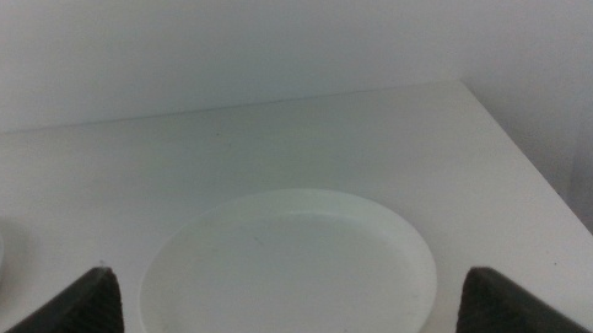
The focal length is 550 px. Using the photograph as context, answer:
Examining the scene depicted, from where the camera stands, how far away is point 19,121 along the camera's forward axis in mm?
642

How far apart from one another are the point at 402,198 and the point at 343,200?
58 mm

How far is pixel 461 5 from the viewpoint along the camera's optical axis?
0.60 meters

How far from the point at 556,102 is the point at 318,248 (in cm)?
41.5

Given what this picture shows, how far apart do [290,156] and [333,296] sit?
20.0 centimetres

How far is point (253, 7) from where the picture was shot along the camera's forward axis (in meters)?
0.59

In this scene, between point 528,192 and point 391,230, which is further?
point 528,192

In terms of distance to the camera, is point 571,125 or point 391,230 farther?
point 571,125

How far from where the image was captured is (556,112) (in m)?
0.67

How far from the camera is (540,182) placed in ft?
1.48

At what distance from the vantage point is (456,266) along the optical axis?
0.37m

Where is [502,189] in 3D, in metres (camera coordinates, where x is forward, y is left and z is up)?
(0.447, -0.160, -0.018)

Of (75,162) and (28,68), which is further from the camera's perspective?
(28,68)

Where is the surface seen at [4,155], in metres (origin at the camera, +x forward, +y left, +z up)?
(0.590, 0.319, 0.012)

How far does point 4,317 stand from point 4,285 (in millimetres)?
38

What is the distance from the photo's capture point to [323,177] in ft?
1.61

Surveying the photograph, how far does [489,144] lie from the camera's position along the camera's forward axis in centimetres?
51.3

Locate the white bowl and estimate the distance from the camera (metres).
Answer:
[290, 283], 0.366 metres
